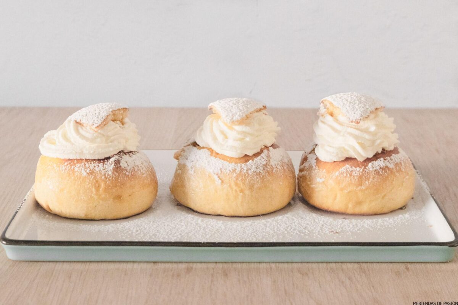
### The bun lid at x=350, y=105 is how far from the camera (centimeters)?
The bun lid at x=350, y=105 sits about 57.1 cm away.

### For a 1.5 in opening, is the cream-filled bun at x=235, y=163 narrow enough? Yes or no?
No.

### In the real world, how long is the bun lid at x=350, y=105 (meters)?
About 0.044 m.

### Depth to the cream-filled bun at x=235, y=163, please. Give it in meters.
0.563 m.

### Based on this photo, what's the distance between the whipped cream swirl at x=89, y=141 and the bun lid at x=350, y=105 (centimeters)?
Estimated: 17.8 cm.

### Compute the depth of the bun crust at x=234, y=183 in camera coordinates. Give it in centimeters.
I'd say 55.8 cm.

